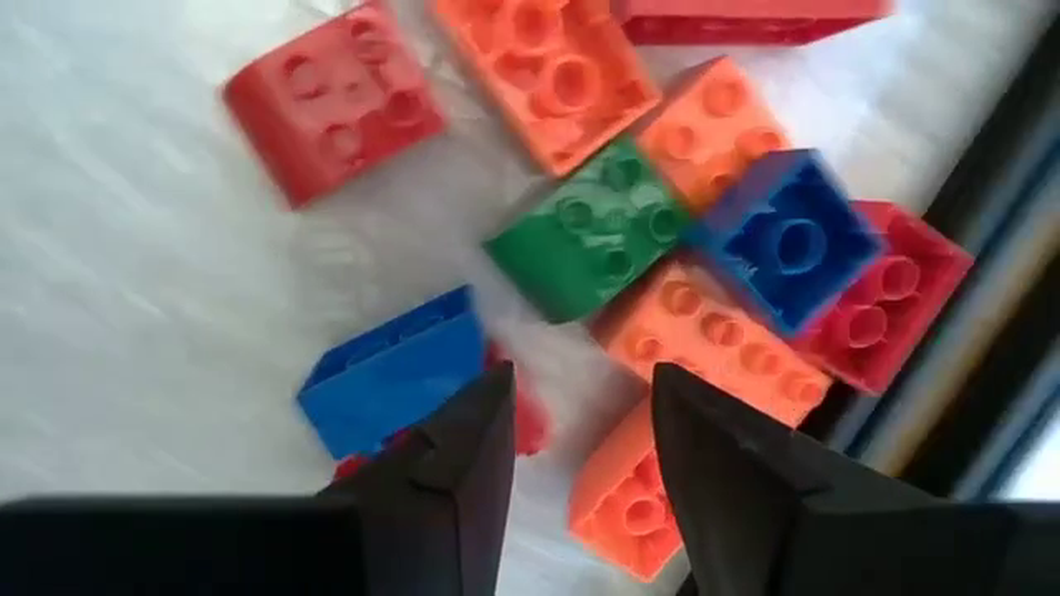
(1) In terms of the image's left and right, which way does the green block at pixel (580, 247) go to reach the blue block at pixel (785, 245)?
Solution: right
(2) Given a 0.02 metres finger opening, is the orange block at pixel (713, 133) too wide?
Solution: Yes
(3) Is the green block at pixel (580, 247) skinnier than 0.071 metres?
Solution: Yes
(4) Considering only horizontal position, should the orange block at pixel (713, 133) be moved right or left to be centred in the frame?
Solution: left
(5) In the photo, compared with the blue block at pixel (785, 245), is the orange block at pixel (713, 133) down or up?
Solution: up
